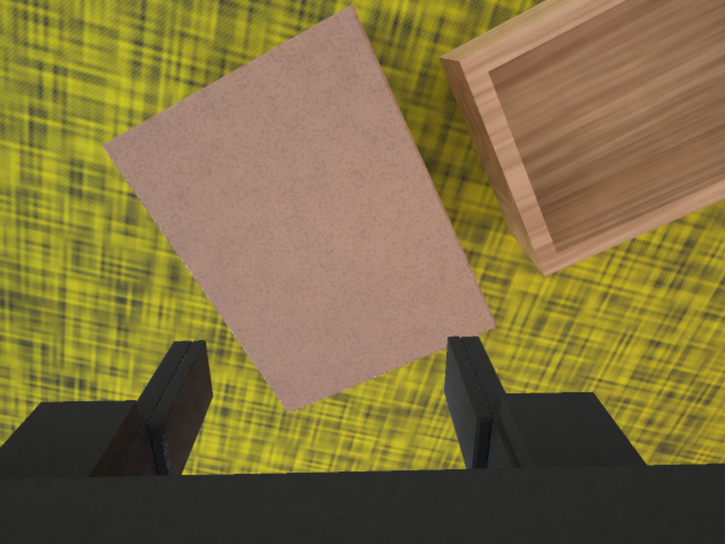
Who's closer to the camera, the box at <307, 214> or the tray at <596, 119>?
the box
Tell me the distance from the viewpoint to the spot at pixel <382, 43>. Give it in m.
0.217 metres
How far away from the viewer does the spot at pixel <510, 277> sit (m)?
0.262 metres
